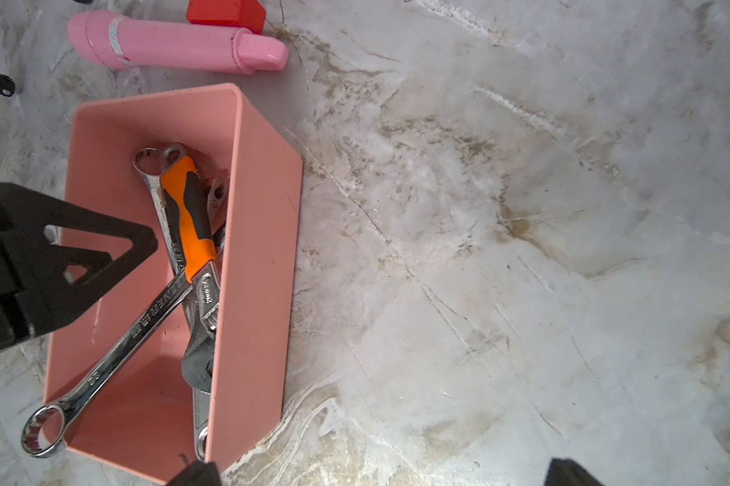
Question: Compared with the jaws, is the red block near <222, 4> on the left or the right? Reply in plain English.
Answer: To center on the red block near <222, 4>, the arm must translate left.

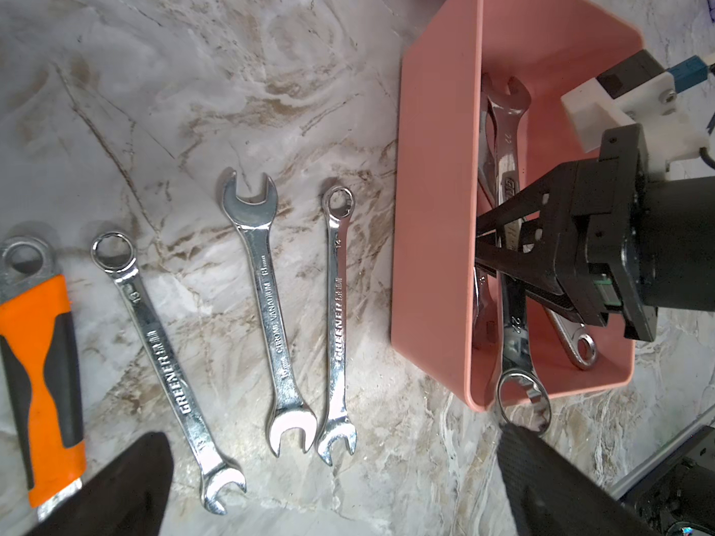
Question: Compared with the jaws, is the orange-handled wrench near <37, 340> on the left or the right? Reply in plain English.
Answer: To center on the orange-handled wrench near <37, 340>, the arm must translate left.

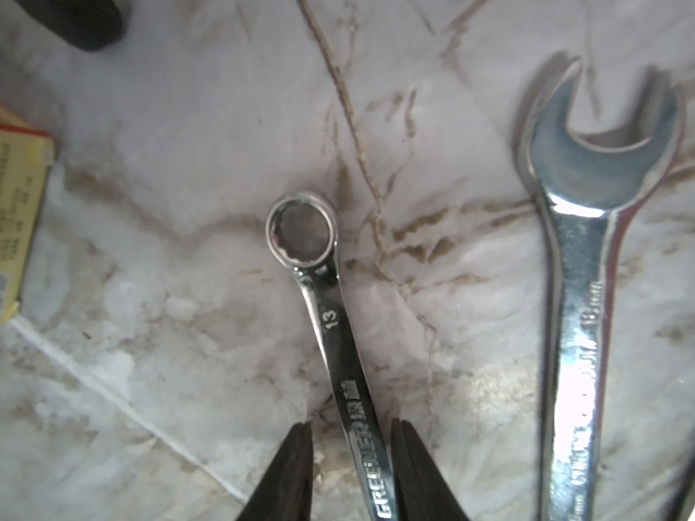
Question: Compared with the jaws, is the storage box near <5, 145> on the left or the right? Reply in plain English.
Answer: To center on the storage box near <5, 145>, the arm must translate left.

